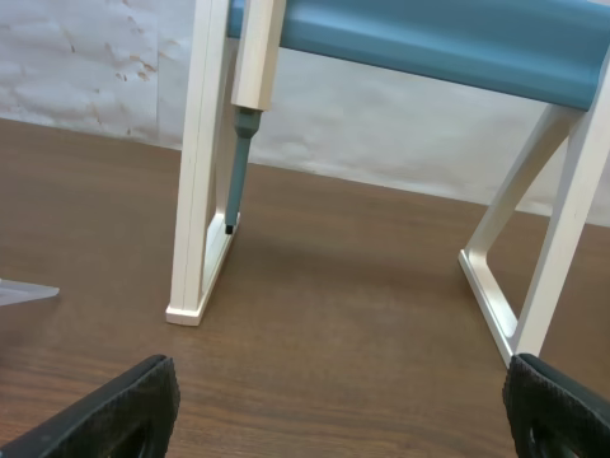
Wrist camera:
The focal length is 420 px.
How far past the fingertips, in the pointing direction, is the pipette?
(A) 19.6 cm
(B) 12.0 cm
A

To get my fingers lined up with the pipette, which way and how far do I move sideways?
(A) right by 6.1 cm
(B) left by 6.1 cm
B

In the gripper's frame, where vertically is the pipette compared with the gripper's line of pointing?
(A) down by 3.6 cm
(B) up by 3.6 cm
B

